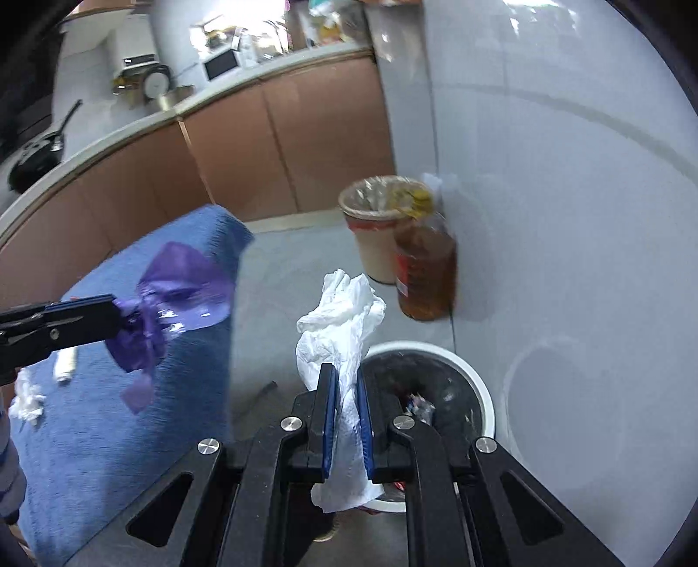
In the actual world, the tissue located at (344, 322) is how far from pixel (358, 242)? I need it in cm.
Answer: 69.3 centimetres
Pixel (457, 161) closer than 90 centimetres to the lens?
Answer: yes
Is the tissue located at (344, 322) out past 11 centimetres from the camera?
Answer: yes
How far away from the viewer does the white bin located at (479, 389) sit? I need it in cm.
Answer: 32.1 centimetres
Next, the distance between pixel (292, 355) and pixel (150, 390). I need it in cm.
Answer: 59.2 centimetres
